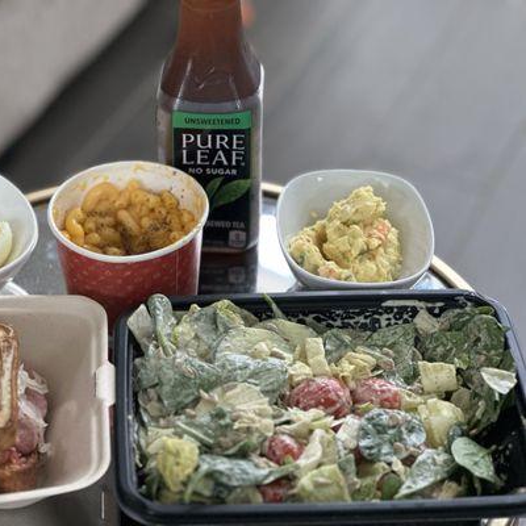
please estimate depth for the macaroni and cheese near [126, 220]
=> About 900 mm
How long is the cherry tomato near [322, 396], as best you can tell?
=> About 34 mm
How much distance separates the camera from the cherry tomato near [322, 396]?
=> About 805 mm
